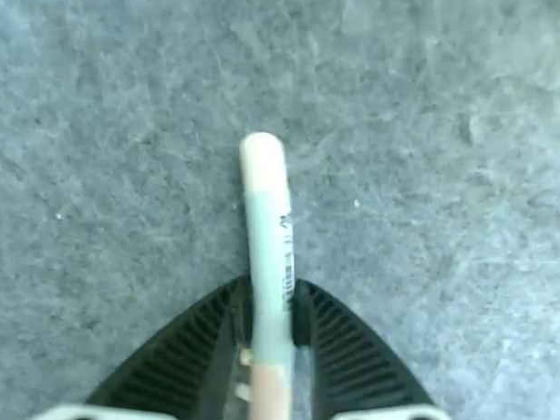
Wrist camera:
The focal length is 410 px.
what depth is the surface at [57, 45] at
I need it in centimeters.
11.6 centimeters
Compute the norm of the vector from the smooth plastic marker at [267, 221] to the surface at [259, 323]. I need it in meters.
0.029 meters
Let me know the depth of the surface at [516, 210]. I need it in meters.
0.118 meters
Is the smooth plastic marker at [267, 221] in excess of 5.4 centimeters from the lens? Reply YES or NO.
YES
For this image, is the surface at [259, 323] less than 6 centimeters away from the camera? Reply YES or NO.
NO
